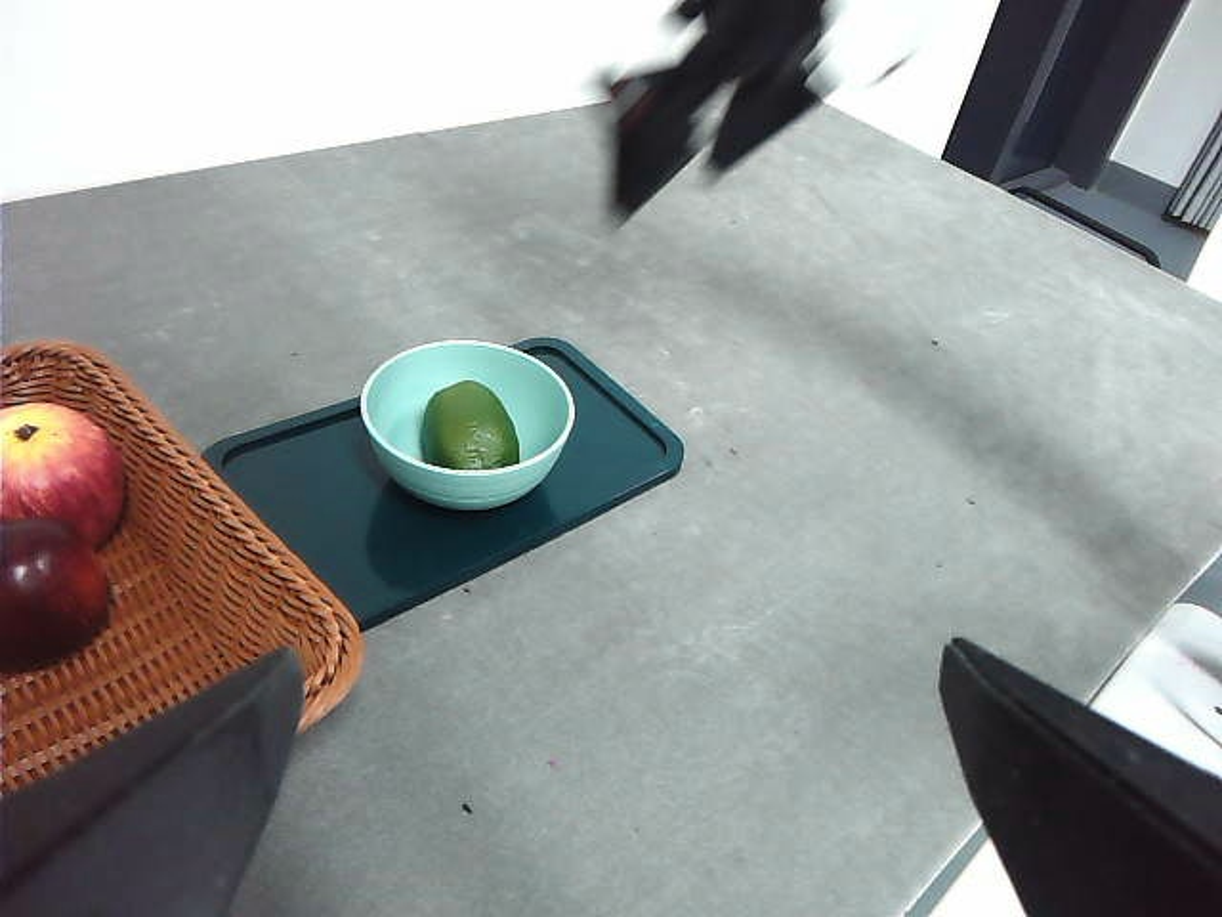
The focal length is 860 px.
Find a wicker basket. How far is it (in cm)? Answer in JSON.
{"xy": [210, 591], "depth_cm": 42.0}
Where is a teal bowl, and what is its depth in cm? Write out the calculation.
Location: (537, 400)
Edge pixels: (365, 425), (571, 425)
Span in the image = 571 − 365 = 206 px
Actual span ≈ 12.0 cm
Distance = focal length × actual span / span in the image = 860 × 12.0 / 206 = 50.1 cm
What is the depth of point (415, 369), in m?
0.536
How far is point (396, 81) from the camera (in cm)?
84.7
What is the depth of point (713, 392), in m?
0.644
